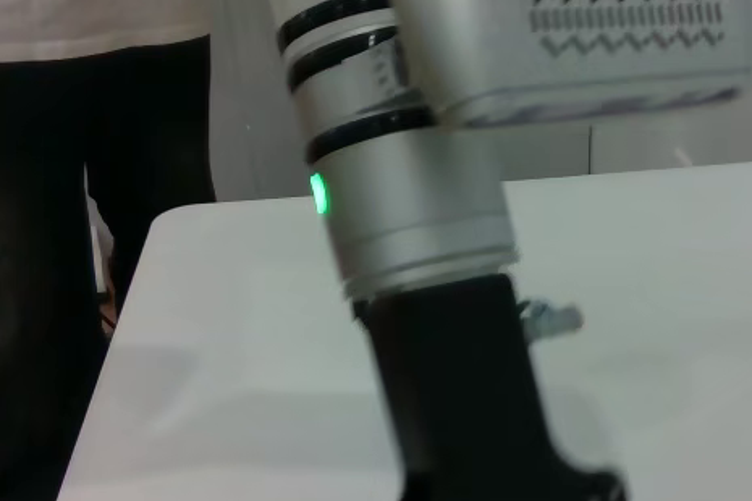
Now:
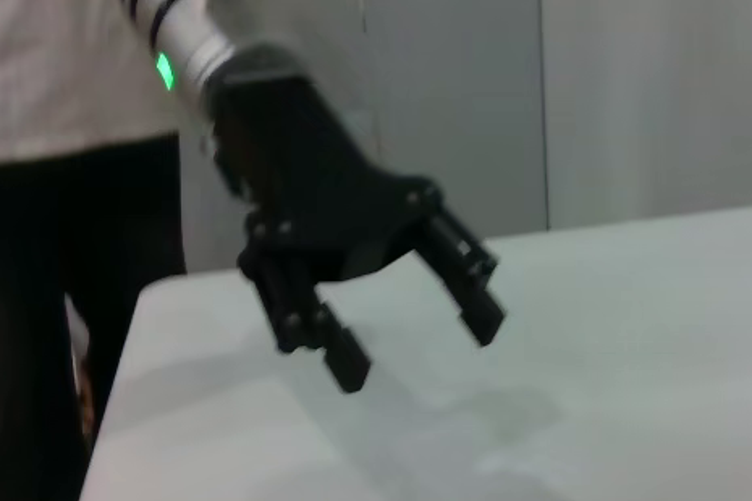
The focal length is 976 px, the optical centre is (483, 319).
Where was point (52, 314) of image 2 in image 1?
[74, 218]
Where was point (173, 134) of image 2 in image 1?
[204, 39]
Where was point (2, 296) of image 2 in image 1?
[21, 202]
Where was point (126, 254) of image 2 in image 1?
[151, 162]
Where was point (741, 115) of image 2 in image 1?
out of view
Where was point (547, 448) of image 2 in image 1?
[583, 434]
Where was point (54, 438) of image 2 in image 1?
[73, 348]
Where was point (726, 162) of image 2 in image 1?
out of view
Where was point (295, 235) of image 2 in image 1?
moved
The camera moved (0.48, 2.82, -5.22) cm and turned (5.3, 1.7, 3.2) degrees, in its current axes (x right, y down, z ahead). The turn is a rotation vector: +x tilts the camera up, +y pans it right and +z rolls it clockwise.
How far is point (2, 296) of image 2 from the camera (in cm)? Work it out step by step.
Match in image 1: (21, 202)
Lens distortion: small
Corrected for the turn = (21, 202) rotated by (-5.3, -1.7, -3.2) degrees = (-16, 319)
Parallax in y = 319 - 296 = 23 px
Pixels from centre = 319 - 319 = 0 px
Depth = (focal length × move down - pixels from centre × move ahead) / parallax = (976 × 2.82 - 0 × (-5.22)) / 23 = (2752.32 - 0) / 23 = 2752.32 / 23 = 119.7 cm
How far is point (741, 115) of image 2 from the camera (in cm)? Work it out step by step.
Match in image 1: out of view, so can't triangulate
Estimated depth ≈ 120.9 cm
